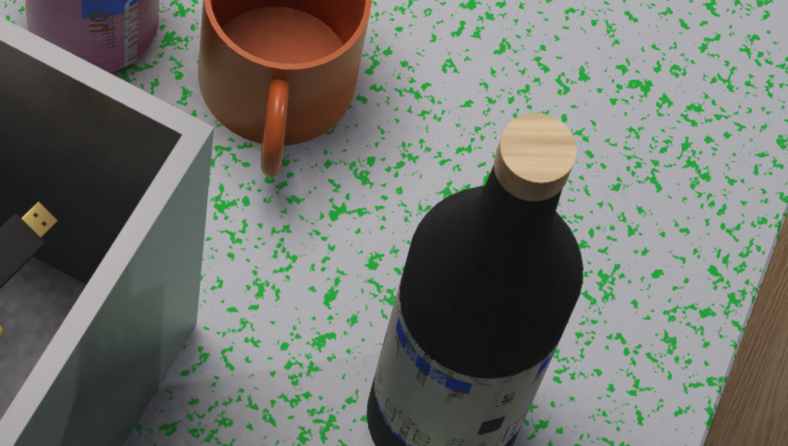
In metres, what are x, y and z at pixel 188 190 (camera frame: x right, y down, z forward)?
(-0.087, -0.014, 1.049)

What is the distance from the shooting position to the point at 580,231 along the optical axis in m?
1.28

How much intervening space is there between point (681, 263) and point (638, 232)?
0.03 m

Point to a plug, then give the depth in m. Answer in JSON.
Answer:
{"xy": [22, 240], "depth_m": 1.079}

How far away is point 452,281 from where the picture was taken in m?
1.03

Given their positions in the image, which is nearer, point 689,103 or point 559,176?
point 559,176

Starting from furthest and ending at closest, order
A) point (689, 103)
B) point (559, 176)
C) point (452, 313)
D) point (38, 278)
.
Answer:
point (689, 103)
point (38, 278)
point (452, 313)
point (559, 176)

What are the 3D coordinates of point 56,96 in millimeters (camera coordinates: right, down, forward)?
(-145, -54, 1063)

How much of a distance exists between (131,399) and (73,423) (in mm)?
103

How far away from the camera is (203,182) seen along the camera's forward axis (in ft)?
3.52

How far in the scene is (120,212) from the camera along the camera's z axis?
113.5cm

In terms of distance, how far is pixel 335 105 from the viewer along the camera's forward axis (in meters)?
1.27

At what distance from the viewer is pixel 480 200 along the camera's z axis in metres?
1.00

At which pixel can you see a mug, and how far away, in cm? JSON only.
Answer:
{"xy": [274, 87], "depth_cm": 121.2}

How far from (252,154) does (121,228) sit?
14.3 centimetres

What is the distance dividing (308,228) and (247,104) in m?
0.07

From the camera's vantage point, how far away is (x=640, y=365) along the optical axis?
4.105ft

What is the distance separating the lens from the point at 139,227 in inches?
39.91

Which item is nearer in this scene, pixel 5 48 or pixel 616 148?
pixel 5 48
